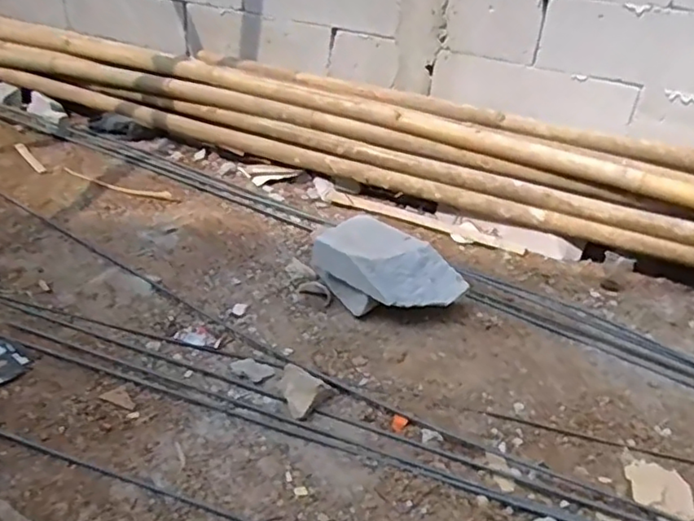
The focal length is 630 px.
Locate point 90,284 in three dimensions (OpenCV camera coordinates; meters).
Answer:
(-0.644, 0.060, 1.548)

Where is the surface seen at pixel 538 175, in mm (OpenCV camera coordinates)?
(546, -243, 1815)

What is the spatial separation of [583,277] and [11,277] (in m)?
1.49

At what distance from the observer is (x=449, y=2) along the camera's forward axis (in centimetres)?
201.5

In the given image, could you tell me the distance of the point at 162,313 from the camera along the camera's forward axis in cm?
147.5

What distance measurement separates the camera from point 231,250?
5.602 feet

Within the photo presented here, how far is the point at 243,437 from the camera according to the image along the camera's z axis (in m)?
1.17

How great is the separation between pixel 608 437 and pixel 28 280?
1.39 metres

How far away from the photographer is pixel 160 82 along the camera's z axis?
2157 mm

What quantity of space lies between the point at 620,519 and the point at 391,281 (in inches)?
24.88

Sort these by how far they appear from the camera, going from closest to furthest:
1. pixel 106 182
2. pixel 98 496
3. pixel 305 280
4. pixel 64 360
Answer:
pixel 98 496, pixel 64 360, pixel 305 280, pixel 106 182

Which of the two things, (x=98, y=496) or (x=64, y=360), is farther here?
(x=64, y=360)

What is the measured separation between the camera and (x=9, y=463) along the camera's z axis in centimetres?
108.2

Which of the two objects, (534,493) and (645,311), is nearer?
(534,493)

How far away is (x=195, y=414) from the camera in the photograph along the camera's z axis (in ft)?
3.96

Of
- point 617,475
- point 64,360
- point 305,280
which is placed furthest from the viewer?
point 305,280

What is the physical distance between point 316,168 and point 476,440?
3.639ft

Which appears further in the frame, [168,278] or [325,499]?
[168,278]

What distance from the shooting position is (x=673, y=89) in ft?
5.89

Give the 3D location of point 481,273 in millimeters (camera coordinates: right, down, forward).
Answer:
(354, 33, 1670)

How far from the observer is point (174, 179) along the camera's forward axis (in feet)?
6.77

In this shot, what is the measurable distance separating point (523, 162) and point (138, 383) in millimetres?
1223

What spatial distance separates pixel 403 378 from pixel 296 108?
3.556 feet
